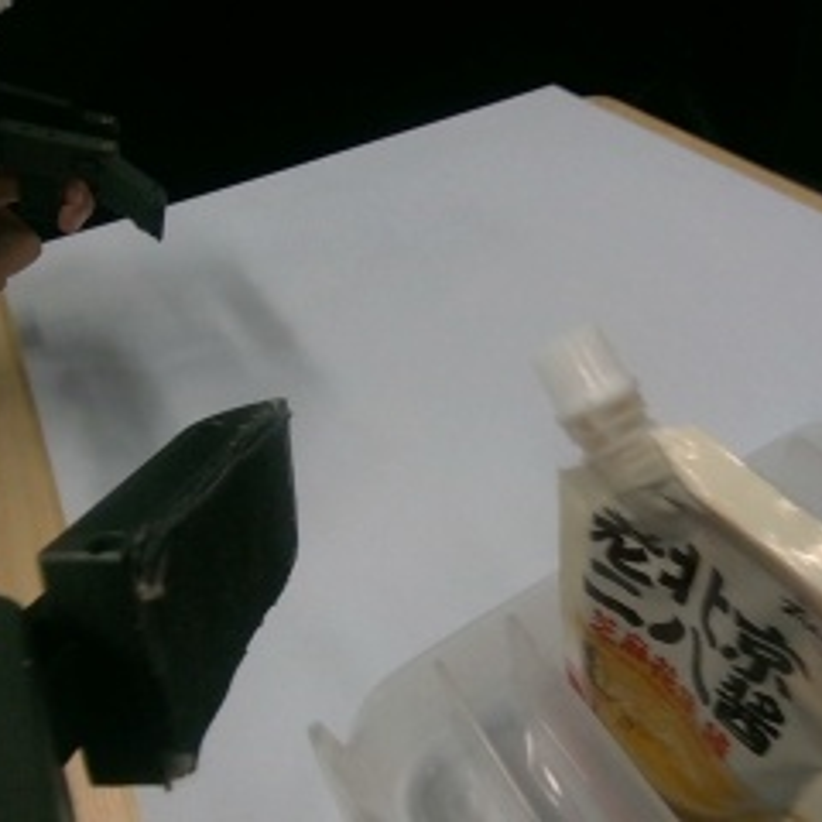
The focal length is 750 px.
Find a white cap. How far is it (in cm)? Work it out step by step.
Location: (587, 381)
Endpoints: (566, 338), (600, 405)
Size in pixels = sqrt((600 - 566)**2 + (405 - 338)**2) = 75 px
Physical size ~ 1.6 cm
Distance from the camera = focal length * physical size / size in pixels = 750 * 1.6 / 75 = 16.0 cm
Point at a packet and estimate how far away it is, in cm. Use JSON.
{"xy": [741, 659], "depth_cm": 15.8}
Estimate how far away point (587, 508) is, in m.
0.181
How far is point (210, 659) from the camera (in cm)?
7.3
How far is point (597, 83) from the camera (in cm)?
156.8
